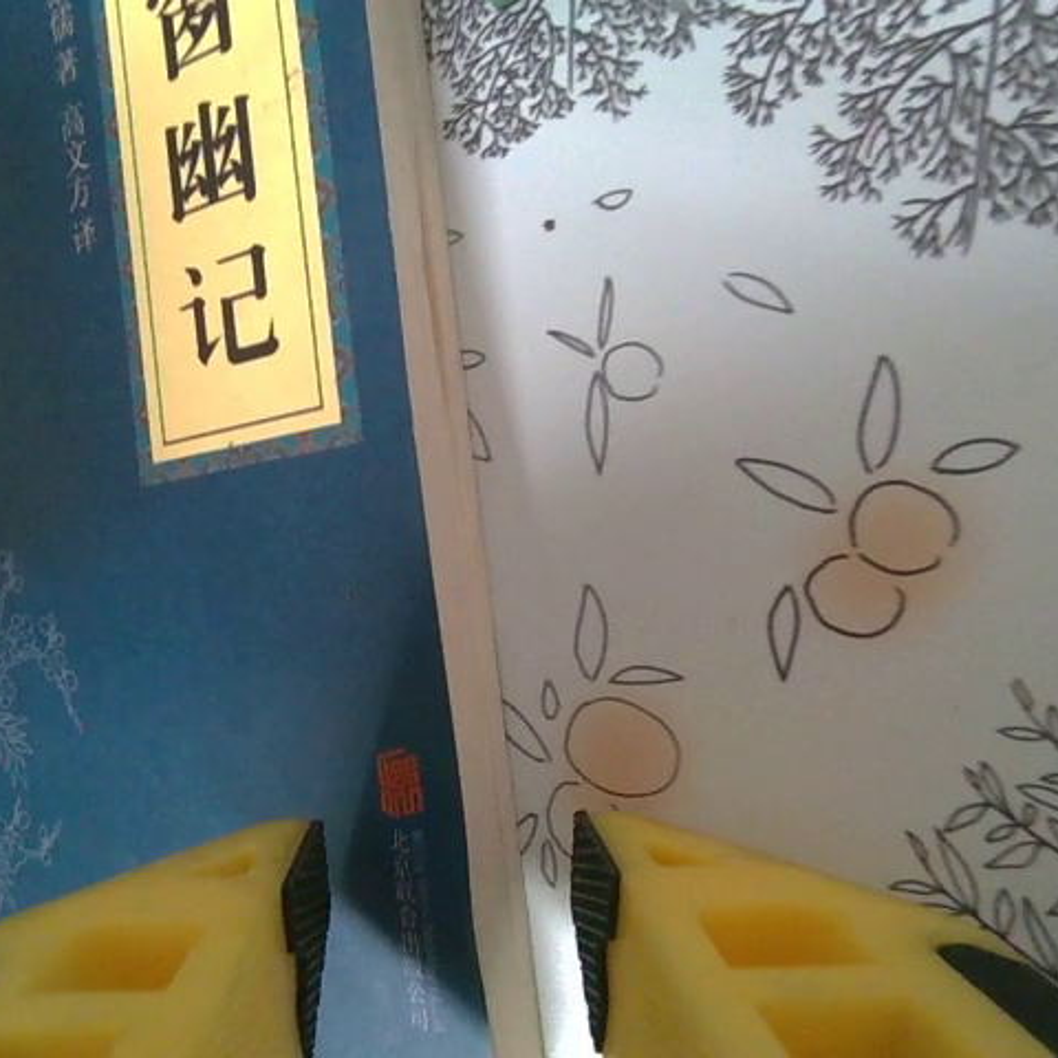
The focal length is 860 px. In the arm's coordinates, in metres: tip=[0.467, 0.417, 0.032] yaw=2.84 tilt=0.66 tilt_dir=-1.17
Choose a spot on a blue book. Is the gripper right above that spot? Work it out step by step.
Blue book: at (120, 552)
Going straight down, the gripper lands at: (461, 848)
Error right in the picture ≈ -0.049 m
Error up in the picture ≈ 0.034 m
Picture right, in the arm's axes = (cos(yaw), sin(yaw)) = (cos(2.84), sin(2.84)) = (-0.955, 0.297)
Picture up, in the arm's axes = (-sin(yaw), cos(yaw)) = (-0.297, -0.955)
Move = error right × picture right + error up × picture up = -0.049 × (-0.955, 0.297) + 0.034 × (-0.297, -0.955) = (0.037, -0.047) m
Goal = tip + move = (0.467, 0.417) + (0.037, -0.047) = (0.504, 0.370) m
Length of the move = √(0.037² + (-0.047)²) = 0.060 m
Lined up (within 0.02 m)? 0.060 ≥ 0.02, so no
